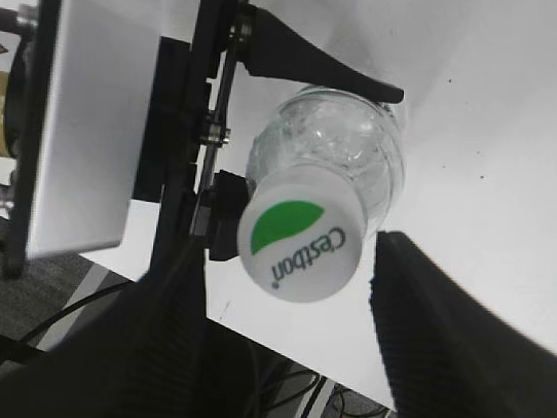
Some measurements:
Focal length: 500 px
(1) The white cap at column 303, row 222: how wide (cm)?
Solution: 3 centimetres
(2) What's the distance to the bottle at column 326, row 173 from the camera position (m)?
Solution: 0.13 metres
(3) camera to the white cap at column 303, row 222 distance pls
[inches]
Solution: 5 inches
